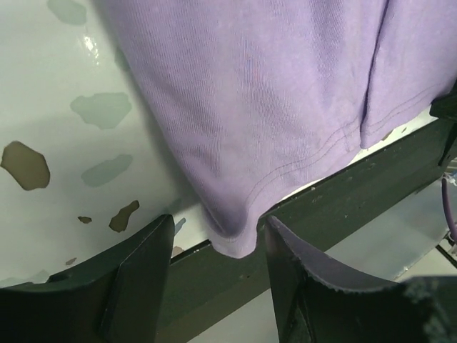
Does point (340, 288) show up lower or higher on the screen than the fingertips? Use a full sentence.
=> In the camera image, point (340, 288) appears lower than the fingertips.
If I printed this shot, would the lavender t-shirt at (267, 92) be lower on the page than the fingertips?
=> No.
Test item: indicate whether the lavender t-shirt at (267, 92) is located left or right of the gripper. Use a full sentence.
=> To bring the tool in line with the lavender t-shirt at (267, 92), nudge it right.
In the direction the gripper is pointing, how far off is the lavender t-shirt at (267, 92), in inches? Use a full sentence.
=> In the gripper's forward direction, the gap from the tips to the lavender t-shirt at (267, 92) measures 1.7 in.
